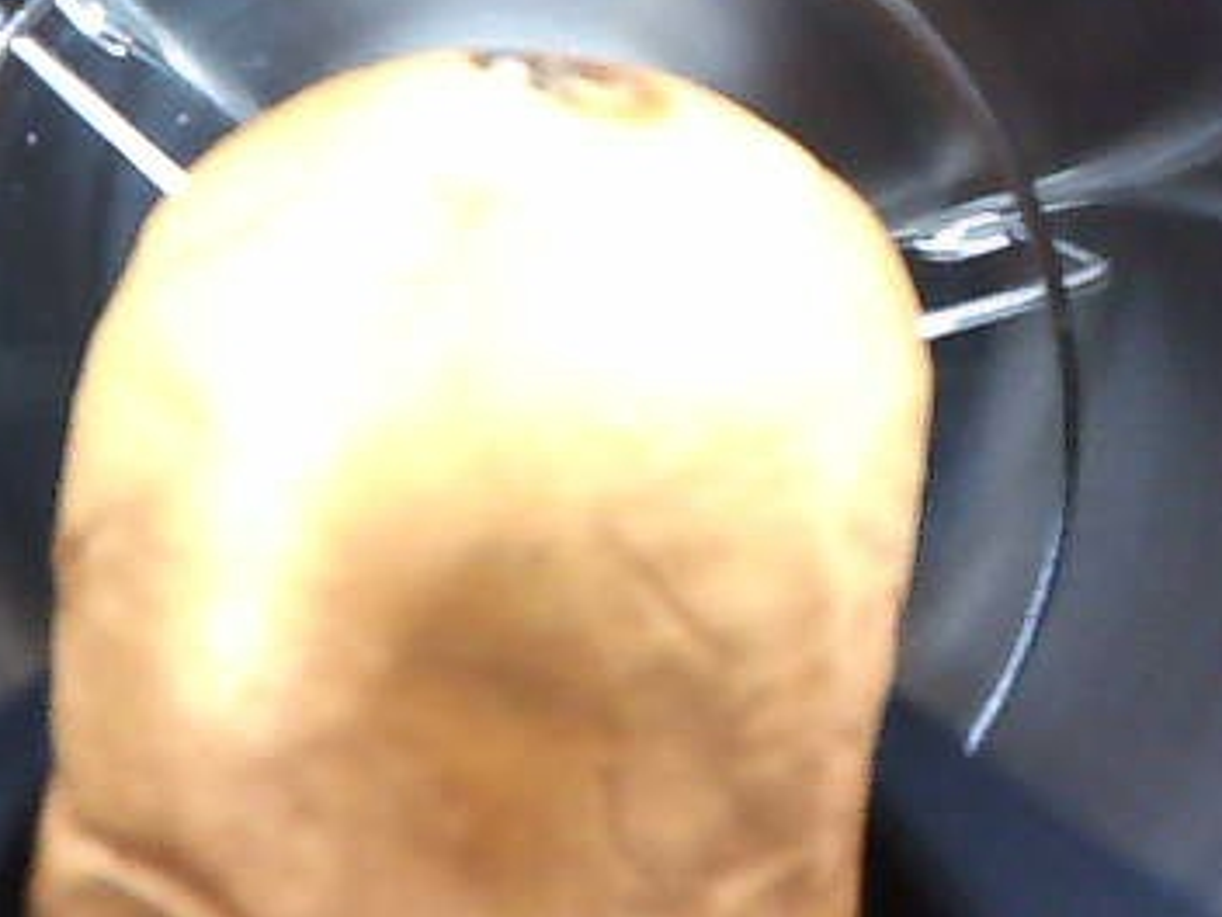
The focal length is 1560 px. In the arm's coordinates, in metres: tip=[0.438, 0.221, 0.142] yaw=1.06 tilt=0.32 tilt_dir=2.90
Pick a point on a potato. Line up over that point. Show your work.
Potato: at (484, 599)
Where the gripper would land: (453, 656)
Gap right in the image ≈ 0.004 m
Gap up in the image ≈ 0.019 m
Image right, in the arm's axes = (cos(yaw), sin(yaw)) = (cos(1.06), sin(1.06)) = (0.489, 0.872)
Image up, in the arm's axes = (-sin(yaw), cos(yaw)) = (-0.872, 0.489)
Move = gap right × image right + gap up × image up = 0.004 × (0.489, 0.872) + 0.019 × (-0.872, 0.489) = (-0.015, 0.013) m
Goal = tip + move = (0.438, 0.221) + (-0.015, 0.013) = (0.423, 0.234) m
Length of the move = √((-0.015)² + 0.013²) = 0.01985 m
Lined up before the move (within 0.02 m)? 0.01985 < 0.02, so yes
